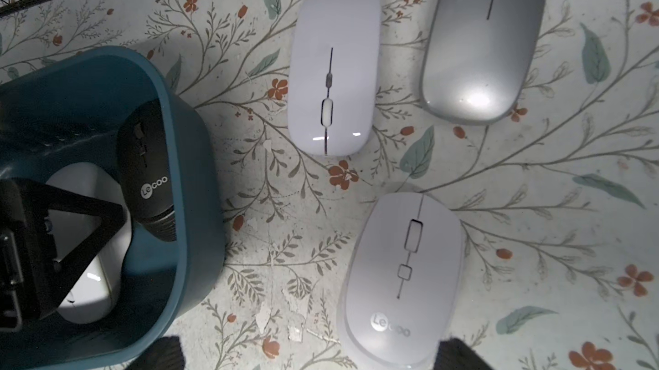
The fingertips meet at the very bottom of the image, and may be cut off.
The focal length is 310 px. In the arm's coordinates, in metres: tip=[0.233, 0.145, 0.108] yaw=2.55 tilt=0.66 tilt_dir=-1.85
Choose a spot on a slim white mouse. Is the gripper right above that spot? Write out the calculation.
Slim white mouse: at (396, 303)
Where the gripper would land: (346, 301)
Error right in the picture ≈ 0.027 m
Error up in the picture ≈ 0.001 m
Picture right, in the arm's axes = (cos(yaw), sin(yaw)) = (cos(2.55), sin(2.55)) = (-0.830, 0.558)
Picture up, in the arm's axes = (-sin(yaw), cos(yaw)) = (-0.558, -0.830)
Move = error right × picture right + error up × picture up = 0.027 × (-0.830, 0.558) + 0.001 × (-0.558, -0.830) = (-0.023, 0.014) m
Goal = tip + move = (0.233, 0.145) + (-0.023, 0.014) = (0.210, 0.159) m
Length of the move = √((-0.023)² + 0.014²) = 0.027 m
Lined up (within 0.02 m)? 0.027 ≥ 0.02, so no
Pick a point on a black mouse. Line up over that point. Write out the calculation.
Black mouse: at (141, 142)
Where the gripper would land: (346, 301)
Error right in the picture ≈ -0.135 m
Error up in the picture ≈ 0.089 m
Picture right, in the arm's axes = (cos(yaw), sin(yaw)) = (cos(2.55), sin(2.55)) = (-0.830, 0.558)
Picture up, in the arm's axes = (-sin(yaw), cos(yaw)) = (-0.558, -0.830)
Move = error right × picture right + error up × picture up = -0.135 × (-0.830, 0.558) + 0.089 × (-0.558, -0.830) = (0.062, -0.149) m
Goal = tip + move = (0.233, 0.145) + (0.062, -0.149) = (0.295, -0.004) m
Length of the move = √(0.062² + (-0.149)²) = 0.161 m
Lined up to begin with (within 0.02 m)? 0.161 ≥ 0.02, so no
